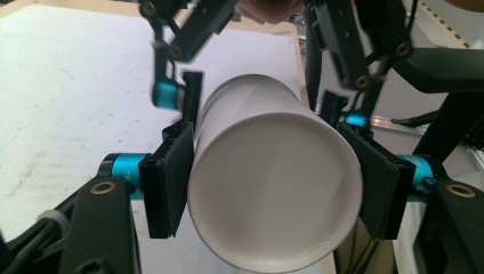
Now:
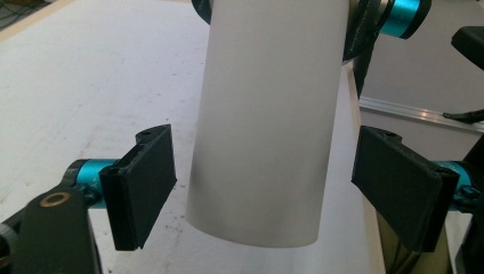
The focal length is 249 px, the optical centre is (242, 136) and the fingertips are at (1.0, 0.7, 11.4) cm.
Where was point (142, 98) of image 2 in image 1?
[92, 119]
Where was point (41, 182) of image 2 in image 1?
out of view
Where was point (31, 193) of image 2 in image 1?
out of view
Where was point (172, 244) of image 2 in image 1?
out of view
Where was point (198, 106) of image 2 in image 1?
[153, 126]
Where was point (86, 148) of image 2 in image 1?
[26, 177]
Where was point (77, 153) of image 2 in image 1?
[15, 183]
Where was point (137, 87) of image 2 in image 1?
[87, 107]
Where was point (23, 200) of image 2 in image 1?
out of view
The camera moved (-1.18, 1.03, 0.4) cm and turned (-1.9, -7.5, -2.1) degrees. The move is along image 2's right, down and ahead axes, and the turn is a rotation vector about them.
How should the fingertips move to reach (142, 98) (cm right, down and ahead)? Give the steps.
Same point in image 1: (92, 119)
Lens distortion: small
Without the rotation = (92, 119) rotated by (1.9, 7.5, 2.1) degrees = (134, 107)
Disparity in y = 107 - 98 = 9 px, too small to triangulate
Estimated depth ≈ 29.0 cm
Right of the camera = (x - centre x) * depth / focal length = (142 - 242) * 29.0 / 249 = -11.6 cm
Down from the camera = (y - centre y) * depth / focal length = (98 - 136) * 29.0 / 249 = -4.4 cm
Offset = (right, down, depth) - fingertips = (-11.6, -4.4, 29.0) - (1.0, 0.7, 11.4) = (-12.6, -5.1, 17.6) cm
Between the fingers? no
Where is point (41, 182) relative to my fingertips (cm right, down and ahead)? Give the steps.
Same point in image 1: out of view, so can't triangulate
Estimated depth ≈ 21.6 cm
Right of the camera ≈ -17.6 cm
Down from the camera ≈ 4.0 cm
Offset = (right, down, depth) - fingertips = (-17.6, 4.0, 21.6) - (1.0, 0.7, 11.4) = (-18.6, 3.3, 10.2) cm
Between the fingers? no
